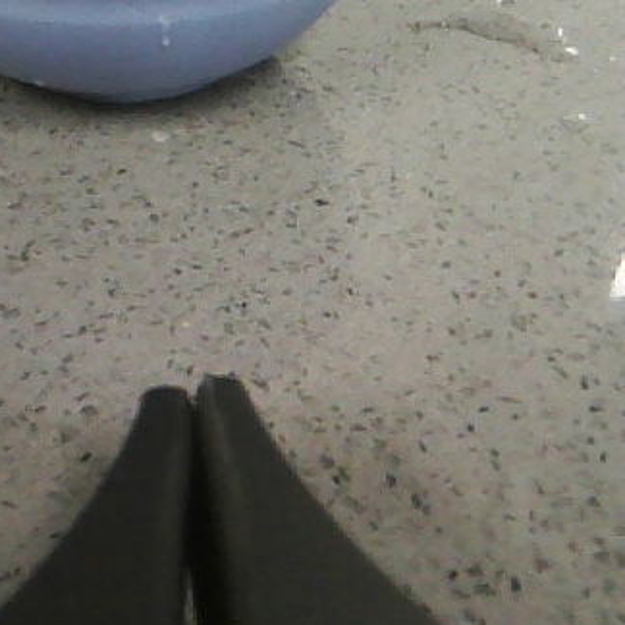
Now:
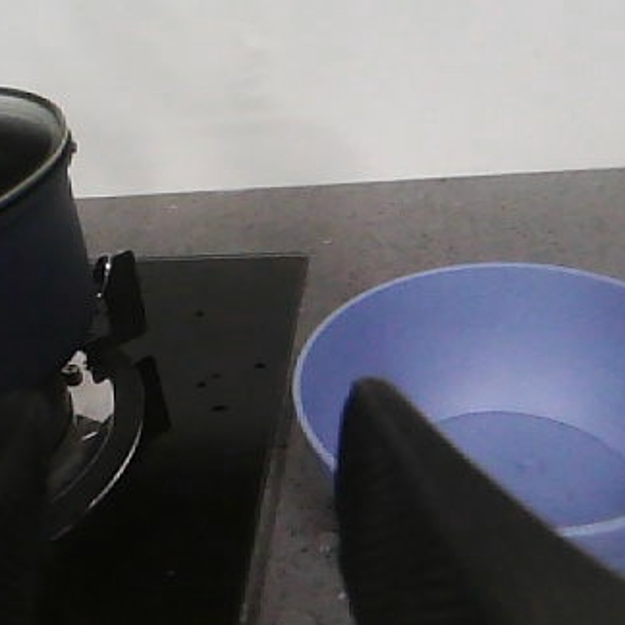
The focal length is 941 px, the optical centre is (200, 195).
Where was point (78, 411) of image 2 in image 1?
out of view
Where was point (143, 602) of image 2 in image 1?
out of view
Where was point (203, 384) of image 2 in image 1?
out of view
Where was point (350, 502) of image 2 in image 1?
on the gripper
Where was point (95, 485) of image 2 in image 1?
out of view
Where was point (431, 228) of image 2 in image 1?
out of view
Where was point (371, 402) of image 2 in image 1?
on the gripper
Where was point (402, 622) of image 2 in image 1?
on the gripper
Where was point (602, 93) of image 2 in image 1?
out of view
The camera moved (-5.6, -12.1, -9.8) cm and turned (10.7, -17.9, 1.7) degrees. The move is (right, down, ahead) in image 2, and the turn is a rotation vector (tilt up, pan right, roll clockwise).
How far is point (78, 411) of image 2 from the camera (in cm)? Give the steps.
Same point in image 1: out of view, so can't triangulate
Depth ≈ 45.9 cm
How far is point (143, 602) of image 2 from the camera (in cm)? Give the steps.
Same point in image 1: out of view, so can't triangulate
Depth ≈ 35.5 cm
